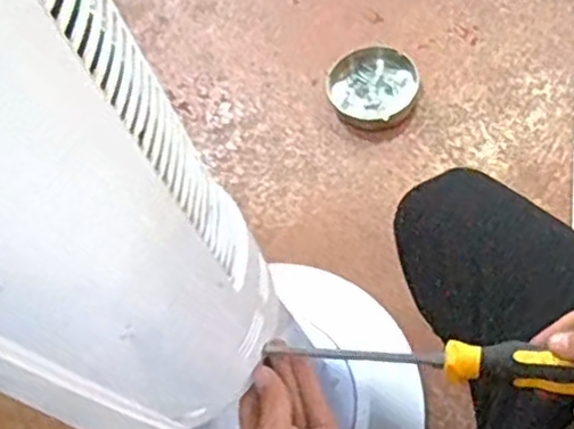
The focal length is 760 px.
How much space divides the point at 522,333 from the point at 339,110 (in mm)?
466

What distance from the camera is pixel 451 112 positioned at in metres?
0.979

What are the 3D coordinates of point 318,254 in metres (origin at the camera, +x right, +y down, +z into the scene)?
(0.039, 0.048, 0.922)

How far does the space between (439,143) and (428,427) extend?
356 mm

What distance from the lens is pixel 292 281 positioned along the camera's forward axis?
34.13 inches

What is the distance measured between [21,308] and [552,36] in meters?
0.843

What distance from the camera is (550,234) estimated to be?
0.640 m

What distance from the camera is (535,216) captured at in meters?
0.654

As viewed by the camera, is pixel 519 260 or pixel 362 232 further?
pixel 362 232

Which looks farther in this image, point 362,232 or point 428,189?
point 362,232

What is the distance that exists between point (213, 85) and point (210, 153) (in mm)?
110

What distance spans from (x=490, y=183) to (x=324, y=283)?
26.6 centimetres

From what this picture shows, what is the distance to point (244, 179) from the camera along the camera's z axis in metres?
0.997

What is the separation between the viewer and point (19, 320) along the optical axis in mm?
372

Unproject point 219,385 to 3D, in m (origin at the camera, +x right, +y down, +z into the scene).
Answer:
(-0.044, 0.114, 0.524)

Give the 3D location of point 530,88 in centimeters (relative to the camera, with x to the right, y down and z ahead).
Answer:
(32.1, -16.7, 97.2)

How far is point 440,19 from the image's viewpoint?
105.7 cm

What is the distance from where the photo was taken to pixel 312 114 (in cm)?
101.8

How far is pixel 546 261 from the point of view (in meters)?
0.626

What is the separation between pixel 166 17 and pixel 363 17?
0.292 metres
